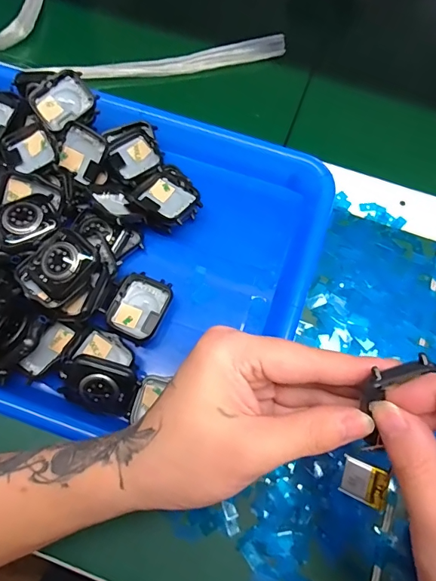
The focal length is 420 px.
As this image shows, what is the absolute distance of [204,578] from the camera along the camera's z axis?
0.862 feet

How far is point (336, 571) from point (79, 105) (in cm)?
37.1

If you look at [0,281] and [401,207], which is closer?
[0,281]

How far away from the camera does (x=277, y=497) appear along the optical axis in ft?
0.898

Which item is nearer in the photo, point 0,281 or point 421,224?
point 0,281

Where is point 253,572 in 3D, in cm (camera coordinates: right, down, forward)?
(2.2, 17.4, 25.9)

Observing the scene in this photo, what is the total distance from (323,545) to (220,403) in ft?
0.487

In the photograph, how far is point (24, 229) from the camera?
280mm

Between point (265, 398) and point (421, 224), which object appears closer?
point (265, 398)

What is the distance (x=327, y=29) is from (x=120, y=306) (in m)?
0.950

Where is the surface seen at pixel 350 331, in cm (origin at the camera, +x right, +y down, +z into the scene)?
(9.8, 3.1, 31.2)

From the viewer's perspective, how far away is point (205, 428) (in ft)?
0.608

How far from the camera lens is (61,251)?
0.277 m

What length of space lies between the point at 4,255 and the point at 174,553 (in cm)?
22.5

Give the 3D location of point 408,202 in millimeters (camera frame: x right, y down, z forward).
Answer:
(159, -73, 349)

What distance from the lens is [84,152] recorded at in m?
0.323

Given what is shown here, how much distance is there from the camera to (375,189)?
13.93 inches

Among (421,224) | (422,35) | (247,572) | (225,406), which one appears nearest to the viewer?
(225,406)

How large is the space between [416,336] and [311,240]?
10.6 centimetres

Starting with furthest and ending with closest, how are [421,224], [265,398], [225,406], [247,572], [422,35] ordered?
[422,35] → [421,224] → [247,572] → [265,398] → [225,406]

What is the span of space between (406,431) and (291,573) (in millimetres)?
144

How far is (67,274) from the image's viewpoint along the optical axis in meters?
0.272

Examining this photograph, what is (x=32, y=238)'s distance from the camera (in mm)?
281
